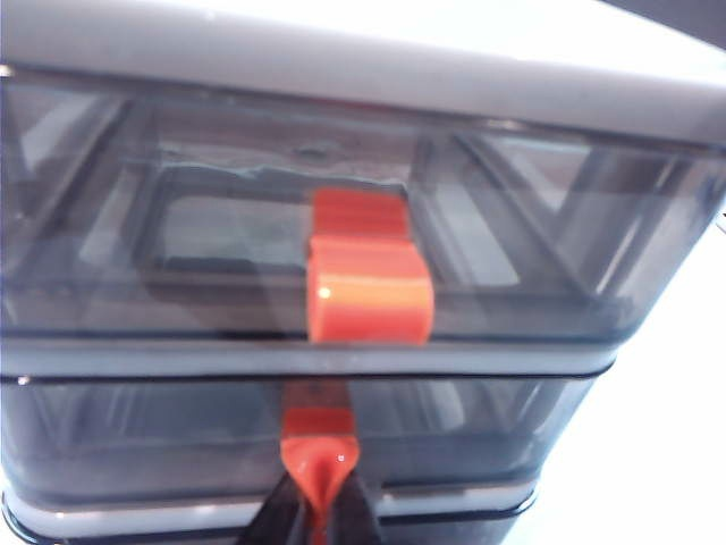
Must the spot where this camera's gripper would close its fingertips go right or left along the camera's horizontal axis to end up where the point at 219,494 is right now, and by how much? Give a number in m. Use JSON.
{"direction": "left", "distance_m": 0.025}

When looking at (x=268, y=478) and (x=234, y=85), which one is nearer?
(x=234, y=85)

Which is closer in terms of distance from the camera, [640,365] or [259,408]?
[259,408]

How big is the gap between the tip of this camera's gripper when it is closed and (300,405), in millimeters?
17

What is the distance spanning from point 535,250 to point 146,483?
0.095 metres

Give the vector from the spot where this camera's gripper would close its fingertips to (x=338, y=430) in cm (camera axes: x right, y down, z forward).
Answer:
(0.2, -0.5, 1.2)

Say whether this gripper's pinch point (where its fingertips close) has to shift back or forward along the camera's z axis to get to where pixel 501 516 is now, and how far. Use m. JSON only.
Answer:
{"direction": "forward", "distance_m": 0.039}

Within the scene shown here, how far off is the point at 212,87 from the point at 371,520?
6.7 centimetres

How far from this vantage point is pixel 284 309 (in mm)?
90

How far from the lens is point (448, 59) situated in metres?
0.071

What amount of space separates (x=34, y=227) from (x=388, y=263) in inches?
2.10

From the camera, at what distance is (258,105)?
0.072 meters

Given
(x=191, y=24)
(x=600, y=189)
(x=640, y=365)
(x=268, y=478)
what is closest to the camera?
(x=191, y=24)

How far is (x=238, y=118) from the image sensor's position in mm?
73

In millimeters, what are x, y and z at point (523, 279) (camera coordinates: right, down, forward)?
(28, 1, 97)

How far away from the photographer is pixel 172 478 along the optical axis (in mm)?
113

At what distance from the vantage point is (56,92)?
6.7cm

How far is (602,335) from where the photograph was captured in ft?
0.345

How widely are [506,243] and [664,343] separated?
0.829 ft

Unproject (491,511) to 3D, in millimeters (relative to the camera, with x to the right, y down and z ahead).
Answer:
(30, 61, 132)

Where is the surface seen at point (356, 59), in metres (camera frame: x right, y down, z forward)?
(-0.002, -0.029, 0.069)

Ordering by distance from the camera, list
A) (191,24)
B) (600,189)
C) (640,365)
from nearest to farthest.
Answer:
1. (191,24)
2. (600,189)
3. (640,365)

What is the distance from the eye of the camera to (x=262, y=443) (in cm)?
11.0

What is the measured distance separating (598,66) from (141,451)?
109 millimetres

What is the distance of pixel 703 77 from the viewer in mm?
77

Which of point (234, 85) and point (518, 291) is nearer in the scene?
point (234, 85)

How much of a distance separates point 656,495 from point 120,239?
0.726ft
